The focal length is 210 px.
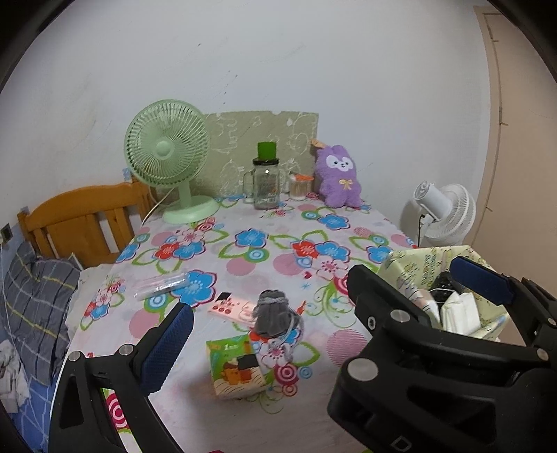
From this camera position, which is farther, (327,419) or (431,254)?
(431,254)

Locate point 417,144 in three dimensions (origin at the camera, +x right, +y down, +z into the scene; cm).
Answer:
(57.7, -42.0, 69.5)

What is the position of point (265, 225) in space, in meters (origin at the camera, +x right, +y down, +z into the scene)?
(-0.038, -0.045, 0.523)

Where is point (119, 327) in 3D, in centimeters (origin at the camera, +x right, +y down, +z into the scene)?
(-24.9, 12.9, 24.3)

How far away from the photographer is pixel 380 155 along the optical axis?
27.94 inches

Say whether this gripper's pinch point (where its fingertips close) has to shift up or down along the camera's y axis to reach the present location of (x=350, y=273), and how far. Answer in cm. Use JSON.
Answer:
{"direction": "up", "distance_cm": 2.0}

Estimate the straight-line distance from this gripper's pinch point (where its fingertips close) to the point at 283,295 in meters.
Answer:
0.148

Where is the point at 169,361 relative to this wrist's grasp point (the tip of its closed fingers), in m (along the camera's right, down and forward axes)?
(-0.052, 0.020, -0.052)

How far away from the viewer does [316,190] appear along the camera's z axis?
727 millimetres

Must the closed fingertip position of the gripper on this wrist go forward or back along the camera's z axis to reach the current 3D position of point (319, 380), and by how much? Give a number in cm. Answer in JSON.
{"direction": "forward", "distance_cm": 7.6}

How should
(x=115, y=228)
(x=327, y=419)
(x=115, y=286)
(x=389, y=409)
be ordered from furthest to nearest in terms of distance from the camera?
(x=115, y=228) > (x=115, y=286) > (x=327, y=419) > (x=389, y=409)

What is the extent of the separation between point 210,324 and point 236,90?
25.19 inches

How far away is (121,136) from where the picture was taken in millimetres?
508

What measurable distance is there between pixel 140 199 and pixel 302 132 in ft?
1.937

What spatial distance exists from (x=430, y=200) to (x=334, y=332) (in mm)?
683

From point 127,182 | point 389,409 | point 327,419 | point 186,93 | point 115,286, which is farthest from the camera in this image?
point 127,182

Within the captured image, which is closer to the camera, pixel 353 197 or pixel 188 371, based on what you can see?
pixel 188 371

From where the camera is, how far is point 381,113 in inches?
24.40

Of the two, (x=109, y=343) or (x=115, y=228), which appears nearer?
(x=109, y=343)

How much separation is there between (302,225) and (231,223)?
179 millimetres

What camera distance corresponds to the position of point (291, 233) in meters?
0.490

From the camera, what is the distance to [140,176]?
42.1 cm

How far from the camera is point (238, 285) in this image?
1.125 ft

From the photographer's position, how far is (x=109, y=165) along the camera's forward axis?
1.789 ft

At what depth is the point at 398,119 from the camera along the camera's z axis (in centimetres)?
63.5

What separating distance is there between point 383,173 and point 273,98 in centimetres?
50.3

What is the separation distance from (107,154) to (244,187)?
1.767ft
